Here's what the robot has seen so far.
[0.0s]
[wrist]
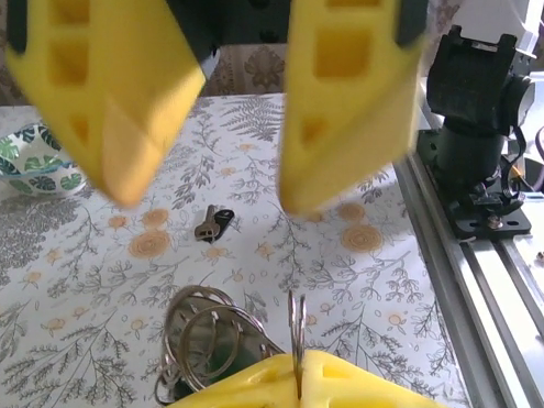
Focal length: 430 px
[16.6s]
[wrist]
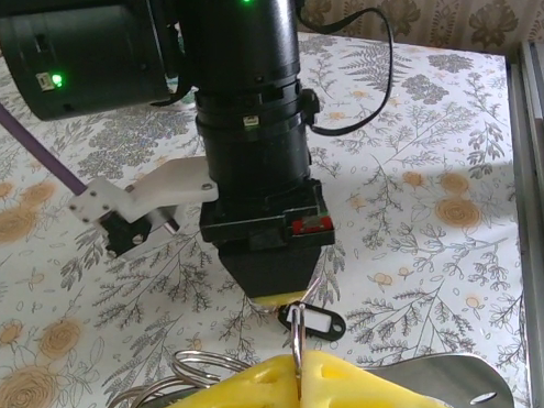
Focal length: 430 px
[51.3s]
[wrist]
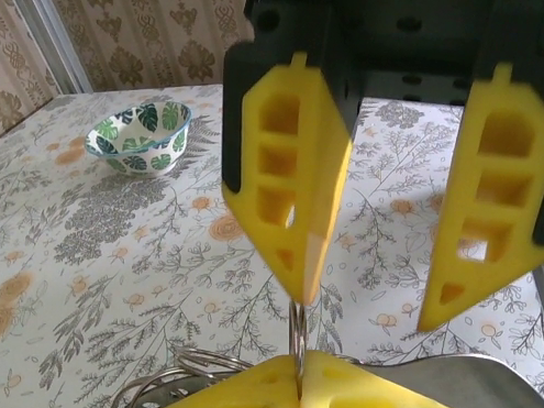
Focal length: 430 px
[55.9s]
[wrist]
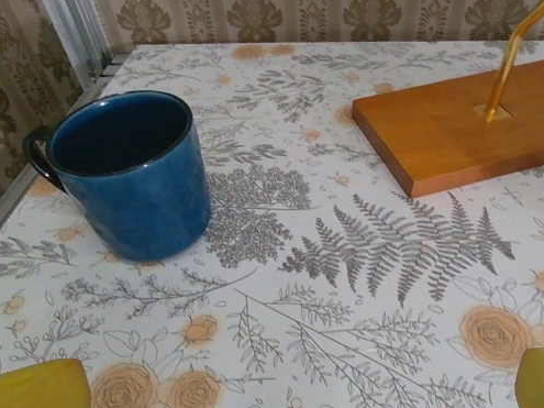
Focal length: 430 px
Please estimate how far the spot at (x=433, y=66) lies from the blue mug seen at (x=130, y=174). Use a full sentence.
Measured point to point, the spot at (x=433, y=66) and the blue mug seen at (x=130, y=174) are 361 mm apart.
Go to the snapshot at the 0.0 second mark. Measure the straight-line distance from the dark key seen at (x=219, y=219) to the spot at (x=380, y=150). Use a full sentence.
The actual distance between the dark key seen at (x=219, y=219) and the spot at (x=380, y=150) is close to 355 mm.
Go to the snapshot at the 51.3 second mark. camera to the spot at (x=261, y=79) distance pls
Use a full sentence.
Measured from the camera, the spot at (x=261, y=79) is 107 mm away.
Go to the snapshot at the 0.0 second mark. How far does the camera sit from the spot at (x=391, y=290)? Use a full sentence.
The spot at (x=391, y=290) is at a depth of 345 mm.
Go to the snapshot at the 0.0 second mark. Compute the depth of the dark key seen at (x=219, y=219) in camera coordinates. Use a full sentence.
The dark key seen at (x=219, y=219) sits 434 mm from the camera.
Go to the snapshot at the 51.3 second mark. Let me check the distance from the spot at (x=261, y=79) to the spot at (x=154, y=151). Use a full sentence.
The Euclidean distance from the spot at (x=261, y=79) to the spot at (x=154, y=151) measures 374 mm.
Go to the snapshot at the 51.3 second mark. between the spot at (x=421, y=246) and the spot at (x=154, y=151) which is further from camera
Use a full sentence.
Between the spot at (x=154, y=151) and the spot at (x=421, y=246), the one that lies farther from the camera is the spot at (x=154, y=151).
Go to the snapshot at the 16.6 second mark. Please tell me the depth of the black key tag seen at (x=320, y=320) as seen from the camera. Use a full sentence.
The black key tag seen at (x=320, y=320) is at a depth of 298 mm.
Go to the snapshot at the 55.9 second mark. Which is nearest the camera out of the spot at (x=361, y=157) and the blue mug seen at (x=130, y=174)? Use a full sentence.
Between the spot at (x=361, y=157) and the blue mug seen at (x=130, y=174), the lens is nearest to the blue mug seen at (x=130, y=174).
